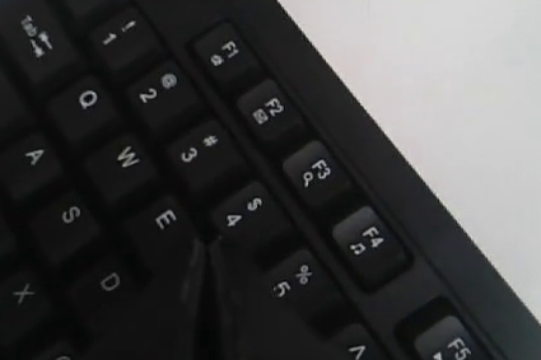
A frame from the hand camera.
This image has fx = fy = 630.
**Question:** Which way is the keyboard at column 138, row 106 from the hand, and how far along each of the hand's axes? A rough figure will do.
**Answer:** 16 millimetres to the left / 26 millimetres up / 52 millimetres forward

